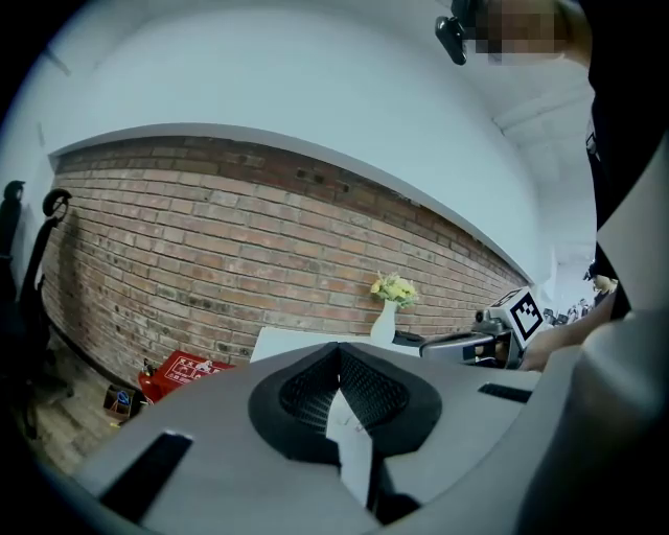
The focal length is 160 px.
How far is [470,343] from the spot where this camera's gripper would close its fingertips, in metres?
0.185

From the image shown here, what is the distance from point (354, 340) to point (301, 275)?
1.175 feet

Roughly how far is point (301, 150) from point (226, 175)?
30.5 cm

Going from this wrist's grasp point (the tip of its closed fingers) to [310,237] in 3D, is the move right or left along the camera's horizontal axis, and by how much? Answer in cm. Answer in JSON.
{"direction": "left", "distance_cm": 10.4}

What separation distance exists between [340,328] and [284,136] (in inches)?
29.93

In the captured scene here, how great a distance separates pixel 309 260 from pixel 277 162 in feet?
1.362

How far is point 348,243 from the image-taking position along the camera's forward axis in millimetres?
644

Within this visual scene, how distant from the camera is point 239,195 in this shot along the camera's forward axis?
51.3cm

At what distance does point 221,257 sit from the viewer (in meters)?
0.512

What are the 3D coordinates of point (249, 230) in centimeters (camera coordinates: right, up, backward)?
(-31.9, 13.6, -53.4)

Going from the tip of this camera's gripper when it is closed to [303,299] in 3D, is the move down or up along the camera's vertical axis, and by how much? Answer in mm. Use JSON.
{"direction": "down", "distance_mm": 75}

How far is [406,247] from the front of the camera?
724 mm

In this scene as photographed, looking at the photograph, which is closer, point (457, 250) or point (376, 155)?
point (376, 155)

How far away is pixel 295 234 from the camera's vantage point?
0.582 m

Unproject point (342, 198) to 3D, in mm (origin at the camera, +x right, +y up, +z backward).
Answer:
(27, 286, -620)

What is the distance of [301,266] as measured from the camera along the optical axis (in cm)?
59.9

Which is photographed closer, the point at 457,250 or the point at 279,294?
the point at 279,294

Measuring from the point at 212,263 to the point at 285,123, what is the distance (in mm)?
556

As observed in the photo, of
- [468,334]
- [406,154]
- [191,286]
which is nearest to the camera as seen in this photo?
[468,334]

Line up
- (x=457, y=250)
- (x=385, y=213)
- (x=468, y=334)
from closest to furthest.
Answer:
(x=468, y=334)
(x=385, y=213)
(x=457, y=250)

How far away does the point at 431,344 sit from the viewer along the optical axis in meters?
0.191

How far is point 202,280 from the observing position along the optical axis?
0.496 m

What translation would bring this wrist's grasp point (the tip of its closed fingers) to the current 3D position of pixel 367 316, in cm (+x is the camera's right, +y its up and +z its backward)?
(13.6, -17.0, -58.4)

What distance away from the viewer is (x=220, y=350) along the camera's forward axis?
528 millimetres

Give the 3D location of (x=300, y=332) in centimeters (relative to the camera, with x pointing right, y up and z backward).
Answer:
(-14.3, -26.7, -60.6)

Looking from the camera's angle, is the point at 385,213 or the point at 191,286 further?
the point at 385,213

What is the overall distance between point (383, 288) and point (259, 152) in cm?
75.5
